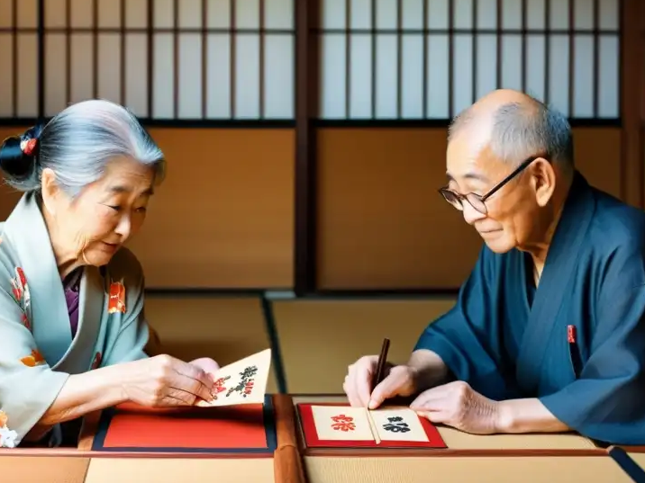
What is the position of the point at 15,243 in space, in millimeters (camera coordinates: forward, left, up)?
(2491, 620, -4)

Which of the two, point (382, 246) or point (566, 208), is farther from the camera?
point (382, 246)

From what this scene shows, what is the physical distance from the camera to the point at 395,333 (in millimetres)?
5142

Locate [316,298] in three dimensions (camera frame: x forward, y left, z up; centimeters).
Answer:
(606, 3, -28)

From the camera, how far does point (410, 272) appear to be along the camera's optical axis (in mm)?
6270

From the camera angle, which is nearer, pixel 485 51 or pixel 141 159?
pixel 141 159

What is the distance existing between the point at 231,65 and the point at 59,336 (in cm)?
377

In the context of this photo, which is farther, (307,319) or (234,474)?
(307,319)

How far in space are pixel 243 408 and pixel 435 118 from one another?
4067 millimetres

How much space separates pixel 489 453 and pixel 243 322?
11.1ft

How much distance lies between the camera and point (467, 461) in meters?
2.02

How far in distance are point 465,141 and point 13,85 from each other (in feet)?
13.7

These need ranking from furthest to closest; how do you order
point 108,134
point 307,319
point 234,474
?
point 307,319 → point 108,134 → point 234,474

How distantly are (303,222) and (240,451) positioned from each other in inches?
163

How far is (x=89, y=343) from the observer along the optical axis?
2596mm

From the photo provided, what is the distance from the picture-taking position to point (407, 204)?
20.4 ft

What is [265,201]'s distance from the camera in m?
6.19

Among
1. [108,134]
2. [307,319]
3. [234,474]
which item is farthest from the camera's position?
[307,319]

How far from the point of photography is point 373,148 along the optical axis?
6.18 metres

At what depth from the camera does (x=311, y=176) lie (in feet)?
20.2

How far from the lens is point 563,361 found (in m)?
2.44

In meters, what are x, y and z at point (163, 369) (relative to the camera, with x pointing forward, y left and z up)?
(2.26, 0.29, -0.23)

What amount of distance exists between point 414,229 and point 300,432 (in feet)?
13.5
